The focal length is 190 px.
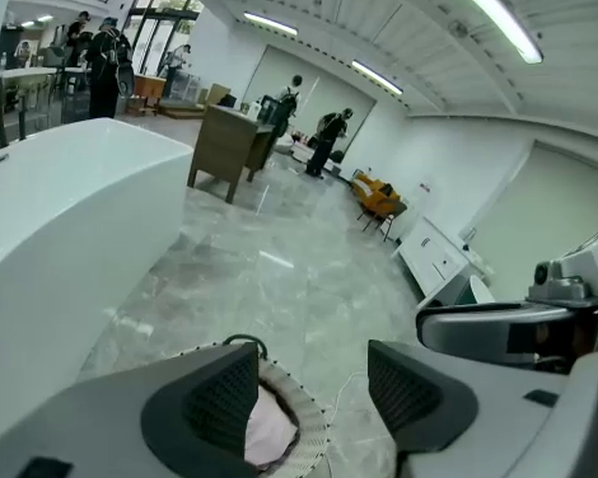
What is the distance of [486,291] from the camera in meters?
1.337

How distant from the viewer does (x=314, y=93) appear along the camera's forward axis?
4.637m

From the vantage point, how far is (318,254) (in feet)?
5.809

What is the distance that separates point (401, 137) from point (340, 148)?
1.811m

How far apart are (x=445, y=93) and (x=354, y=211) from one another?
3021 mm

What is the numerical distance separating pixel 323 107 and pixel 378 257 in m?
4.641

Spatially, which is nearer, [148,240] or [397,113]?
[148,240]

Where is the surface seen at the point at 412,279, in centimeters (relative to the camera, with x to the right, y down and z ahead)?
(160.1, 56.3, 240.5)

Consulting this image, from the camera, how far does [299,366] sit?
2.803 ft

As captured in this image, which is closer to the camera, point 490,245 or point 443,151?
point 490,245

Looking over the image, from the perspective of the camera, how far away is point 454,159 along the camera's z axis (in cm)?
264.4

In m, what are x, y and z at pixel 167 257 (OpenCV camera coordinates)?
(-0.760, 0.100, 1.004)

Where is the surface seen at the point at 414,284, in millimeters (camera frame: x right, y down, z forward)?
(1547, 607, 2284)

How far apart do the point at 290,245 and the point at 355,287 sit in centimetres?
68.3

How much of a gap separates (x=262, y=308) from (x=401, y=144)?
5588 millimetres

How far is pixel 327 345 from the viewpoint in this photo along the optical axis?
1024 mm

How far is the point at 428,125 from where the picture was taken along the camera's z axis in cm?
369.2

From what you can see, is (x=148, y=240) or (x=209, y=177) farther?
(x=209, y=177)

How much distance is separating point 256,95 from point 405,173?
4.573 metres

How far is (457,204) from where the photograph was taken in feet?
7.745

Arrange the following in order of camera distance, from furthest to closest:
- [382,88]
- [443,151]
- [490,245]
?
[382,88] → [443,151] → [490,245]

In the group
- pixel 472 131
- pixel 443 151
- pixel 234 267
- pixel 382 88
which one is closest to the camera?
pixel 234 267

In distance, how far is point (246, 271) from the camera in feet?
3.970
